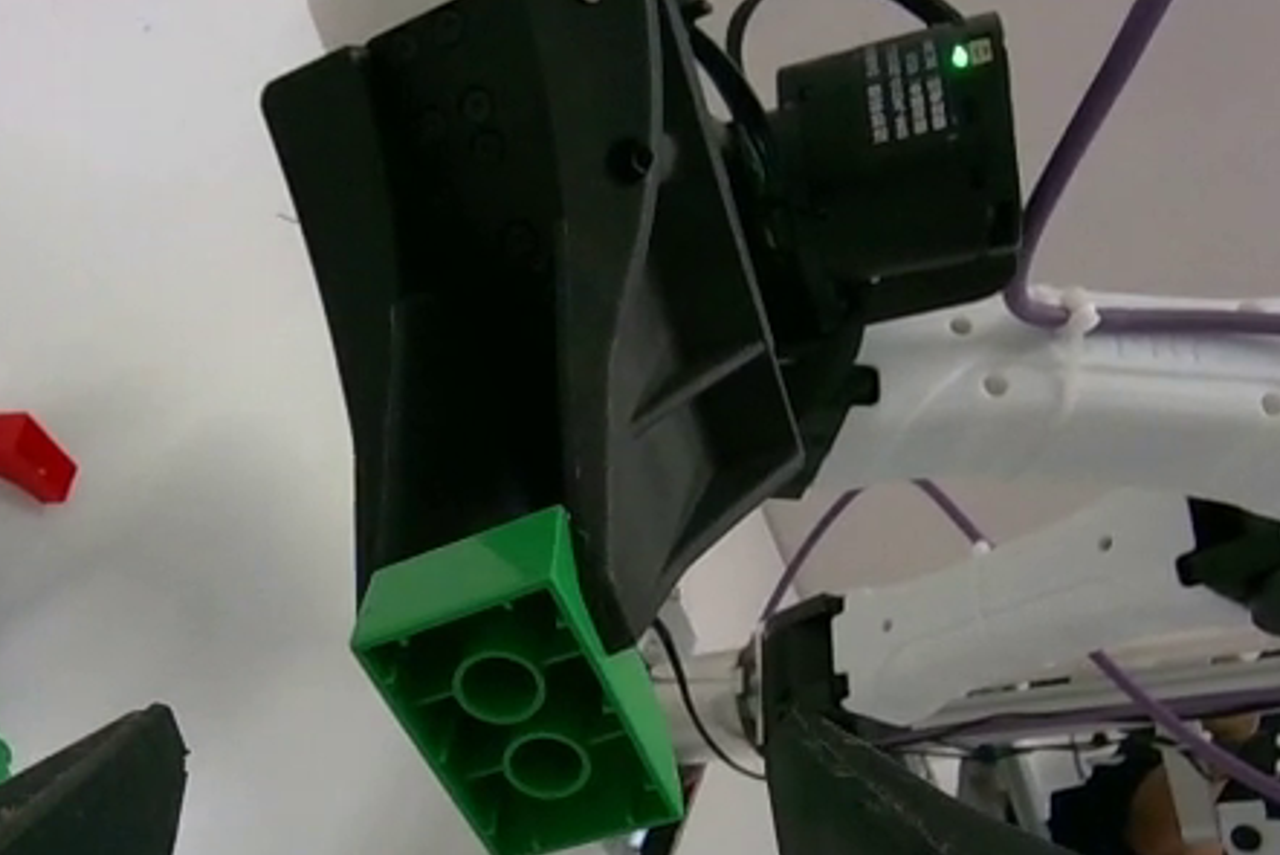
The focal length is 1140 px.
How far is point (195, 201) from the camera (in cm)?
47.9
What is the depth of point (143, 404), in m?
0.437
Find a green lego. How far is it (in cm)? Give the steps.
Location: (540, 726)
Edges: (442, 548), (593, 838)
Size in pixels = √((593 - 442)² + (838 - 548)²) = 327 px
True size ≈ 5.0 cm
Depth = focal length × true size / size in pixels = 1140 × 5.0 / 327 = 17.4 cm
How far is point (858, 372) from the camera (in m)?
0.340
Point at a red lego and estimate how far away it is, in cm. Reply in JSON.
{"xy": [10, 441], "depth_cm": 36.7}
